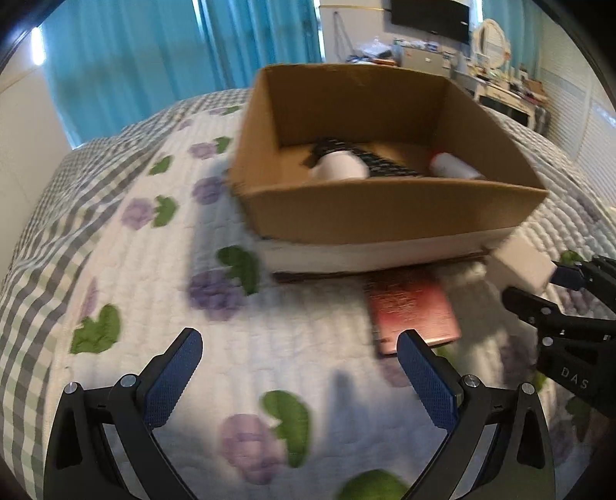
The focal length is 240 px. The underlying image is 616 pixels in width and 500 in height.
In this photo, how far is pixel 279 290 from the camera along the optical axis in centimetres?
18.3

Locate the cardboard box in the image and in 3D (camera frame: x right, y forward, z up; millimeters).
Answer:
[385, 215], at (43, 110, 24)

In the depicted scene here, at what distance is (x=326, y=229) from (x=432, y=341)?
0.11 metres

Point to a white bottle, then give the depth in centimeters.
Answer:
[454, 165], 18.4 centimeters

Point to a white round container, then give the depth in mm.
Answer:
(339, 167), 189 mm

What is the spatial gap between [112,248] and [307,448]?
197mm

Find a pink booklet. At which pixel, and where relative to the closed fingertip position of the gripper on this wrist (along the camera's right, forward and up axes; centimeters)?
(412,312), offset (8.2, 2.4, 0.0)

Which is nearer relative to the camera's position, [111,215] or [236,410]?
[236,410]

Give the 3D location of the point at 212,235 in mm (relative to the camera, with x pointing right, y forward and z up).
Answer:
(-77, 200, 25)

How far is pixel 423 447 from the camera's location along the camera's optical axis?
10.3 cm

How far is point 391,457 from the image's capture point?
100 millimetres

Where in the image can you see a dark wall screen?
(431, 15)

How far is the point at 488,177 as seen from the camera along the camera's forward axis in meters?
0.16

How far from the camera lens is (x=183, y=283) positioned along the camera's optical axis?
0.17 meters

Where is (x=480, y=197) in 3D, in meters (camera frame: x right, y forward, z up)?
(0.101, 0.100, 0.037)

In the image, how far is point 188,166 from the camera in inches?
9.92

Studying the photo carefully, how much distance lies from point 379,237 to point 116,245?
0.629ft

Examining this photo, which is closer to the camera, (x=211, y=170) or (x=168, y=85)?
(x=211, y=170)

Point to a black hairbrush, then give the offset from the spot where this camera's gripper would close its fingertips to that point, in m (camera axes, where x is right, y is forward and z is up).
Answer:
[369,157], offset (0.074, 0.094, 0.146)

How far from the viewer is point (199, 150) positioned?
275 millimetres

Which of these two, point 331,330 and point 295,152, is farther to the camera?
point 295,152

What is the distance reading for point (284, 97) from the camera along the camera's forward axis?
0.20 m

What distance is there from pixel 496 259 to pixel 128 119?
1409 millimetres
